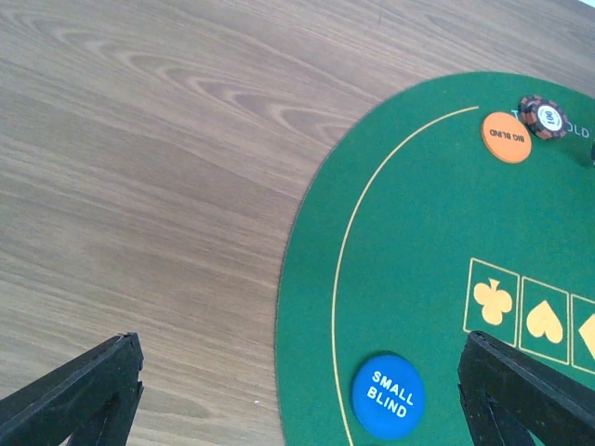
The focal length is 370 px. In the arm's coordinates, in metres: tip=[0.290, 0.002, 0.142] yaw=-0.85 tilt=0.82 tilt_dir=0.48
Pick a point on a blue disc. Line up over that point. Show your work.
Blue disc: at (389, 397)
Spot straight below the gripper: (243, 358)
Offset right in the image ~ 0.089 m
Offset up in the image ~ -0.024 m
Image right, in the arm's axes = (cos(yaw), sin(yaw)) = (cos(-0.85), sin(-0.85)) = (0.660, -0.751)
Image up, in the arm's axes = (-sin(yaw), cos(yaw)) = (0.751, 0.660)
Move = offset right * image right + offset up * image up = 0.089 * (0.660, -0.751) + (-0.024) * (0.751, 0.660) = (0.041, -0.083) m
Goal = tip + move = (0.290, 0.002) + (0.041, -0.083) = (0.331, -0.081) m
Length of the move = sqrt(0.041**2 + (-0.083)**2) = 0.093 m
Lined up before the move (within 0.02 m)? 0.093 >= 0.02, so no
